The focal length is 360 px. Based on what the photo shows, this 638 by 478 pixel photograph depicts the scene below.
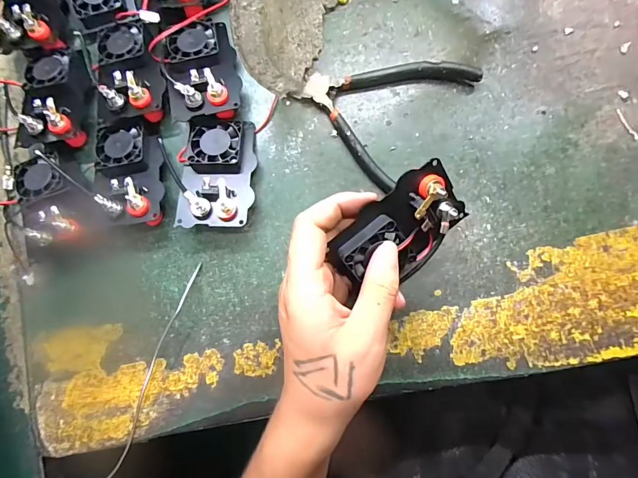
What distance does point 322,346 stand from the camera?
0.20m

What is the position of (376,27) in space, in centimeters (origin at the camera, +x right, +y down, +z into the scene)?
(4.7, -17.5, 30.4)

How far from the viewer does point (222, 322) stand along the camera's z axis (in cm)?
28.7

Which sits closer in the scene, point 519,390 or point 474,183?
point 474,183

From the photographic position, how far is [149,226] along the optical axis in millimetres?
293

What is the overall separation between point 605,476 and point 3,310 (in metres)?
0.56

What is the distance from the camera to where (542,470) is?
0.33 metres

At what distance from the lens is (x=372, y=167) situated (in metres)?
0.28

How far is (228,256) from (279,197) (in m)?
0.06

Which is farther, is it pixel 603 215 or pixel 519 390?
pixel 519 390

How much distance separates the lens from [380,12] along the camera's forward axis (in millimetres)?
304

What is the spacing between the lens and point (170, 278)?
29.4cm

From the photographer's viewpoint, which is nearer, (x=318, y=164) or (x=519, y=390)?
(x=318, y=164)

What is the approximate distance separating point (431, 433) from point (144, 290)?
0.29 m

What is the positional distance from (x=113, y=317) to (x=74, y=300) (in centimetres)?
3.4

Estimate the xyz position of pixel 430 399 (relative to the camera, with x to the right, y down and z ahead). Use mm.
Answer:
(107, 155, 355)

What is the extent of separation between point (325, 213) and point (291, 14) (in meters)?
0.17

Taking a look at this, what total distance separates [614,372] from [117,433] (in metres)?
0.48

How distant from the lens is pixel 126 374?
0.29 metres

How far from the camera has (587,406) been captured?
0.38 metres

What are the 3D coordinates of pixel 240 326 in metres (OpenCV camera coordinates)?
(-0.062, 0.069, 0.287)
